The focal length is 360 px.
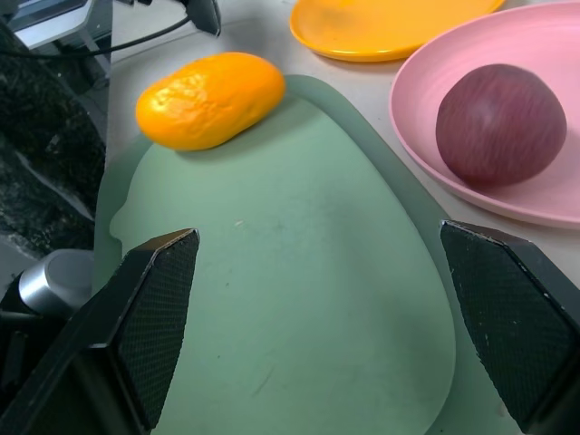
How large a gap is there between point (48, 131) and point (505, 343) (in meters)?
1.01

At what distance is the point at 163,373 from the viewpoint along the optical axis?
0.07 meters

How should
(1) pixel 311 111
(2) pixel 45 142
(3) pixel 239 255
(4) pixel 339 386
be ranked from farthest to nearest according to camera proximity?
(2) pixel 45 142
(1) pixel 311 111
(3) pixel 239 255
(4) pixel 339 386

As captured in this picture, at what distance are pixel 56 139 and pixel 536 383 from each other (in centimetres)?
103.0

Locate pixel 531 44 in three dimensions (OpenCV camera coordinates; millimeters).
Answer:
(170, -120, 245)

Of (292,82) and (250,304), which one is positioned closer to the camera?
(250,304)

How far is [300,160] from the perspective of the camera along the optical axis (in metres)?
0.24

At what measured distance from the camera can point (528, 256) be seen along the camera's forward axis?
69mm

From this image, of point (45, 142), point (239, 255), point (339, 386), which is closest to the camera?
point (339, 386)

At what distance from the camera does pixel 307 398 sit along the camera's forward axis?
15.2 cm

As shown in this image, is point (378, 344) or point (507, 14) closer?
point (378, 344)

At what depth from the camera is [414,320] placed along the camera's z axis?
0.16 m

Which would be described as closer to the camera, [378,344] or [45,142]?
[378,344]

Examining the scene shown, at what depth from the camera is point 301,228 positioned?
0.21 m

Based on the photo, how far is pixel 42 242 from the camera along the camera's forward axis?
0.81 m

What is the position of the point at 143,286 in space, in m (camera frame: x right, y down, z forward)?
(-0.026, 0.013, 0.066)

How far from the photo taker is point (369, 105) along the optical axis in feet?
0.86

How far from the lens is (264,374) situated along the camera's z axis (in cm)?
16.3

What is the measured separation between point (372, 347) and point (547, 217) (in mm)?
90

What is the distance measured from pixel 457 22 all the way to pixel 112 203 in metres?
0.32

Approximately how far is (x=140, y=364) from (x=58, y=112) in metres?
0.99

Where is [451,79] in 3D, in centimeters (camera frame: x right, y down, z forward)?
(11.5, -9.6, 24.6)

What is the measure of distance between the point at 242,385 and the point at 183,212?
12.1cm
